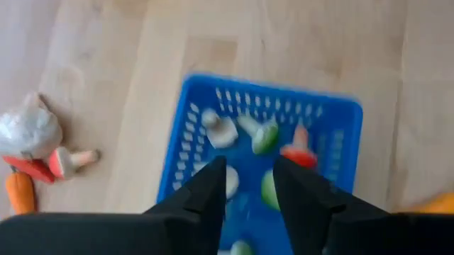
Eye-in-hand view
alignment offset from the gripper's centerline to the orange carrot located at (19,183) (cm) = 19.7 to the left; 5.9 down
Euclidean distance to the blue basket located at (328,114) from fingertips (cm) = 7.7
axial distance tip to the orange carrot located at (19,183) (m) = 0.077
